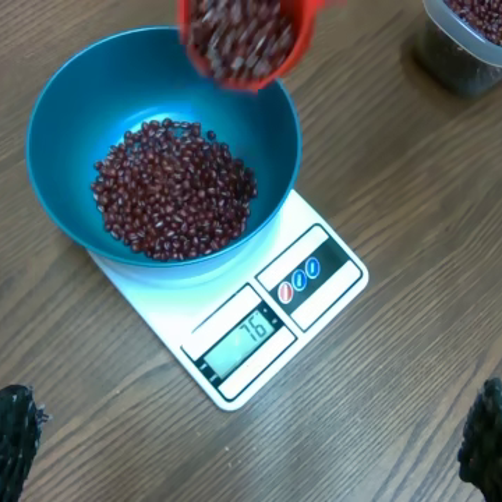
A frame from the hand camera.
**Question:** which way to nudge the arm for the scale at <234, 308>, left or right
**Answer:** left

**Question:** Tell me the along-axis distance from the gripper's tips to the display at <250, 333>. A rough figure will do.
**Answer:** 20 cm

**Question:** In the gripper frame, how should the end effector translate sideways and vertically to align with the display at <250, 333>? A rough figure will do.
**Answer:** left by 1 cm, then down by 12 cm

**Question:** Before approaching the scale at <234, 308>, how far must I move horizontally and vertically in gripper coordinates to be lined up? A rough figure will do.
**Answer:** left by 2 cm, then down by 11 cm

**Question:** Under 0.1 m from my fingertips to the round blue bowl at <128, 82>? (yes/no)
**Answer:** no

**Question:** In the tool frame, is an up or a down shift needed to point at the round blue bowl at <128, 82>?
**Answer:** up

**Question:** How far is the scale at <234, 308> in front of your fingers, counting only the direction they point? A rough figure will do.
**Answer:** 21 cm

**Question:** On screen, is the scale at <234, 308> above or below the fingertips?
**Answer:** above

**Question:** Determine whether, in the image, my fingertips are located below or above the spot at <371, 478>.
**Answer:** above

